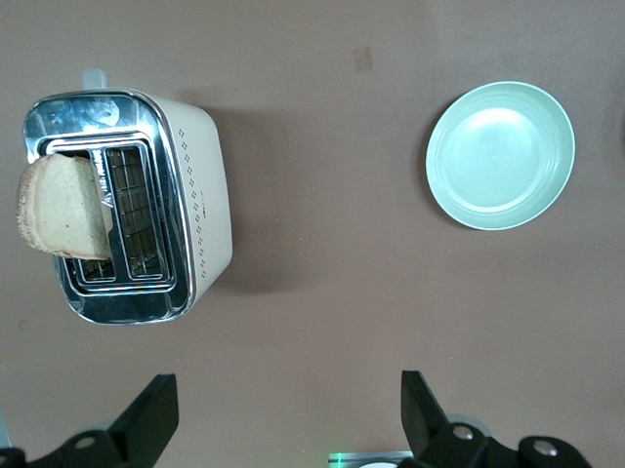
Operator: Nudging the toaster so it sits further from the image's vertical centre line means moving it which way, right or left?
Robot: Left.
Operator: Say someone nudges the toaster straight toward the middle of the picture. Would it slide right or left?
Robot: Right.
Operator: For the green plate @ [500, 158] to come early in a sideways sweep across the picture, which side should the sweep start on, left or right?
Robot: Right.
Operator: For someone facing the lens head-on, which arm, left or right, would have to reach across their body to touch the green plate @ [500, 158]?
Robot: Right.
